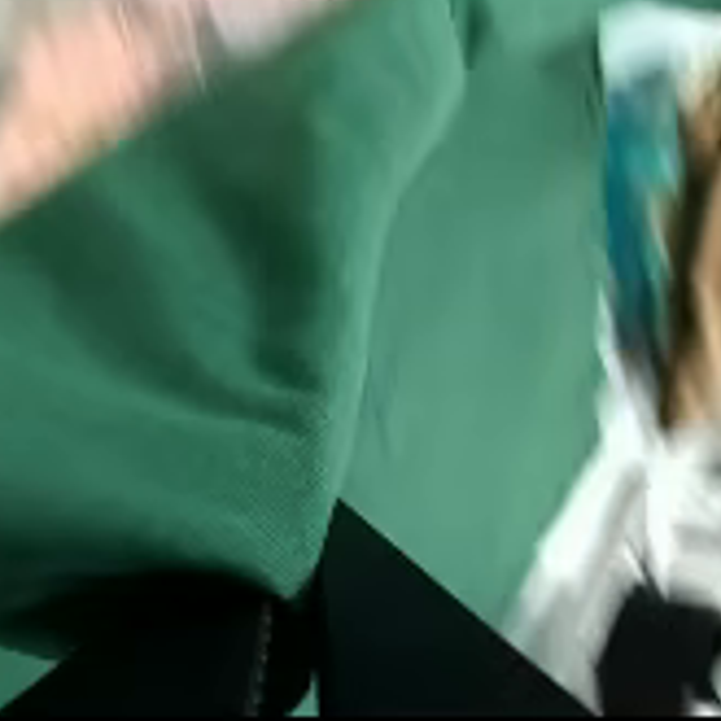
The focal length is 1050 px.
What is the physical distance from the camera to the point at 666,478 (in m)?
1.035

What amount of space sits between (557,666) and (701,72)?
1.723 feet

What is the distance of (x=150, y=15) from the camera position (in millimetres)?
310

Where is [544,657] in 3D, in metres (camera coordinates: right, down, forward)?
(0.128, 0.208, 0.743)

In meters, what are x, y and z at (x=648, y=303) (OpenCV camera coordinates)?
(0.236, -0.047, 0.879)

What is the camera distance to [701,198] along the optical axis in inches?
32.72

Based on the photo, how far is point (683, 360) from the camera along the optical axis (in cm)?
93.5

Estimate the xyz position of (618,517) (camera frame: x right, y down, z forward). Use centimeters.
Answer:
(21.5, 13.2, 89.1)

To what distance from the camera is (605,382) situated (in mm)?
806

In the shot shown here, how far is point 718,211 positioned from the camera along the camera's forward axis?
0.835 meters

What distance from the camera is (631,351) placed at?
85.8cm

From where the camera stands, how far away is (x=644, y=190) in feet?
2.665

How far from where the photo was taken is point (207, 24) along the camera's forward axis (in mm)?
331
